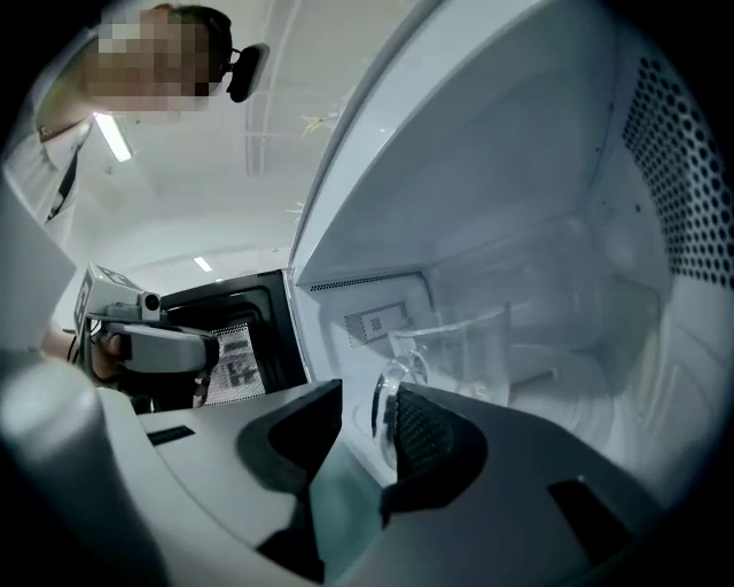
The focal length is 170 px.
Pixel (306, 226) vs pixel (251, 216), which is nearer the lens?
pixel (306, 226)
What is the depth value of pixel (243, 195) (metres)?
2.07 m
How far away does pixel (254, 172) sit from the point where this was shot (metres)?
2.11 m
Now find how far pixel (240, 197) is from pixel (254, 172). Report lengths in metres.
0.49 m
